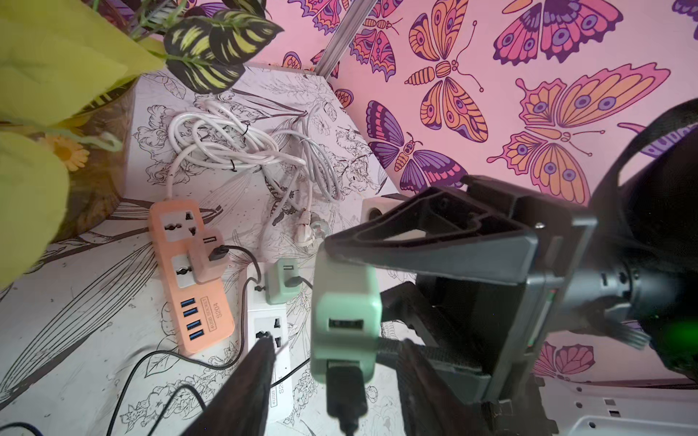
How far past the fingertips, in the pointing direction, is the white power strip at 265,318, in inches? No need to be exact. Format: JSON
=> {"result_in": 6}
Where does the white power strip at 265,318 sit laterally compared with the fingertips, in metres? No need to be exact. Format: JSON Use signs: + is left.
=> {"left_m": 0.08}
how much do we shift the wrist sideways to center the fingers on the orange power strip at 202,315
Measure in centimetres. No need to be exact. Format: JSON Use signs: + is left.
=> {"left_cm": 14}
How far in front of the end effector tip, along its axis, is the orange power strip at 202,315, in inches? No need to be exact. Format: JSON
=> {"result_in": 5}
